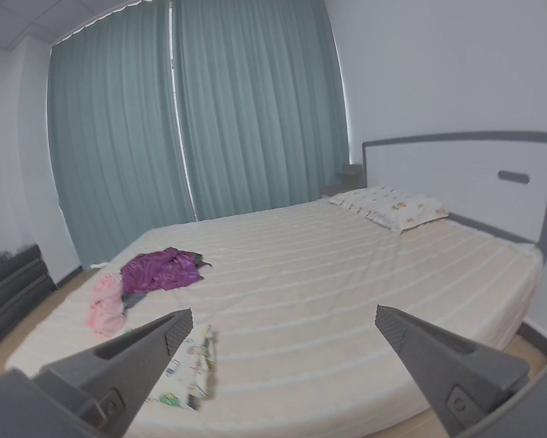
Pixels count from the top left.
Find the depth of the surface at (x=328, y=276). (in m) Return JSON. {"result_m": 0.617}
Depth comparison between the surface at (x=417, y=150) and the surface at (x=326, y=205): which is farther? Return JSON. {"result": "surface at (x=326, y=205)"}
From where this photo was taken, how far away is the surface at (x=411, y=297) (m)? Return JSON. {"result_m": 0.440}
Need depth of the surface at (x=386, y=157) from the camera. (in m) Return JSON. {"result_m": 1.306}
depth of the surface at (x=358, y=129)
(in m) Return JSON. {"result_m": 1.615}
